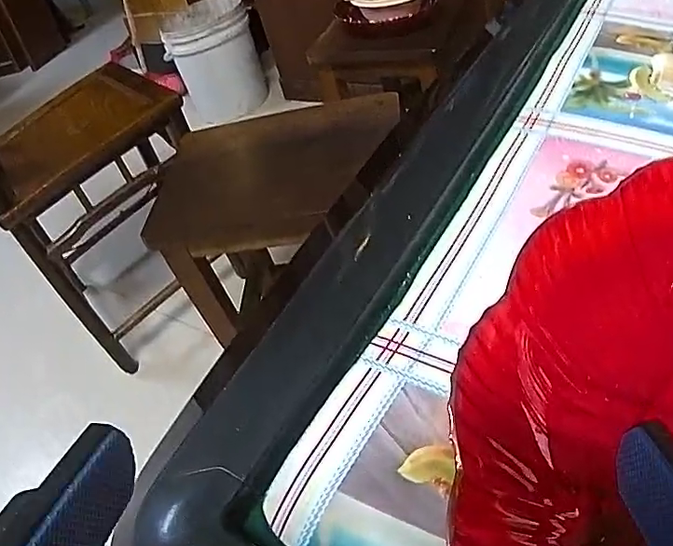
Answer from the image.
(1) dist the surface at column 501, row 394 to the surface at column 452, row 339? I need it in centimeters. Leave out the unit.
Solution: 4.9
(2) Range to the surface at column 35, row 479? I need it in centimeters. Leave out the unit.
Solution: 110.5
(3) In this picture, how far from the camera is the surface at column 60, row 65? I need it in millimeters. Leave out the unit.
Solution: 3034
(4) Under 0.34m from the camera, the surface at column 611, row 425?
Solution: yes
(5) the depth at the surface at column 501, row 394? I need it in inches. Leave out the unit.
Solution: 5.8
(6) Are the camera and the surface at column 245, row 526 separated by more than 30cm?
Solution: no
